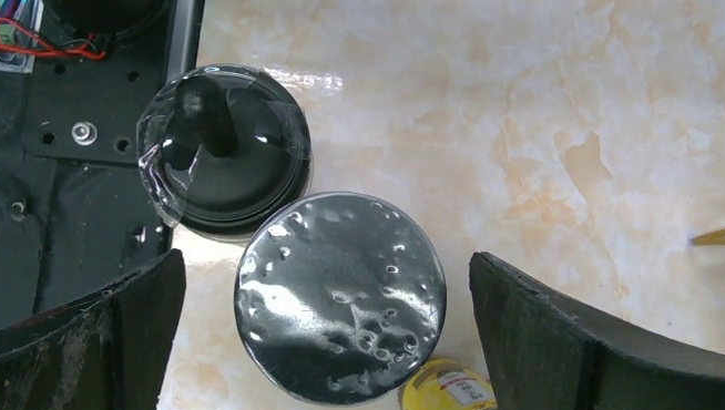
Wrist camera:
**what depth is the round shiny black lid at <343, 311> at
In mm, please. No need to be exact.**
127

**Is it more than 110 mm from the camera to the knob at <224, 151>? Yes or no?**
yes

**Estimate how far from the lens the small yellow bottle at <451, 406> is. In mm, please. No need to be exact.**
205

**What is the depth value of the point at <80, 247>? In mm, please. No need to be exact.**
253

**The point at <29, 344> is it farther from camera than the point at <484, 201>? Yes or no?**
no

